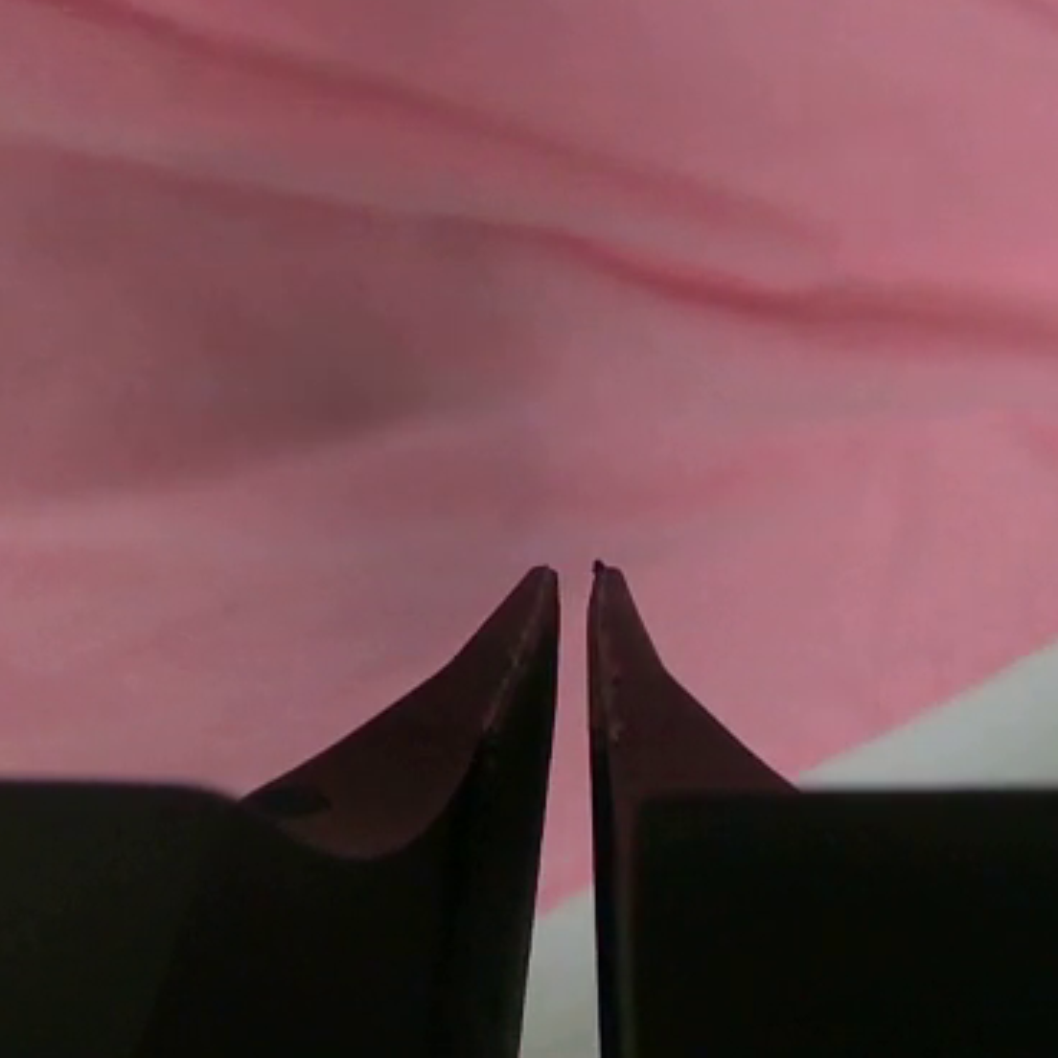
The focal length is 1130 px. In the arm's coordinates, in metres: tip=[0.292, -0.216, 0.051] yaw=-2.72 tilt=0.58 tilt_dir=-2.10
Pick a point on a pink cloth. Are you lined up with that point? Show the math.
Pink cloth: pixel (881, 202)
Where the gripper would land: (474, 463)
Gap right in the picture ≈ 0.073 m
Gap up in the picture ≈ 0.031 m
Picture right, in the arm's axes = (cos(yaw), sin(yaw)) = (cos(-2.72), sin(-2.72)) = (-0.912, -0.409)
Picture up, in the arm's axes = (-sin(yaw), cos(yaw)) = (0.409, -0.912)
Move = gap right × picture right + gap up × picture up = 0.073 × (-0.912, -0.409) + 0.031 × (0.409, -0.912) = (-0.054, -0.058) m
New position = tip + move = (0.292, -0.216) + (-0.054, -0.058) = (0.238, -0.274) m
Distance to move = √((-0.054)² + (-0.058)²) = 0.079 m
Lined up (within 0.02 m)? 0.079 ≥ 0.02, so no
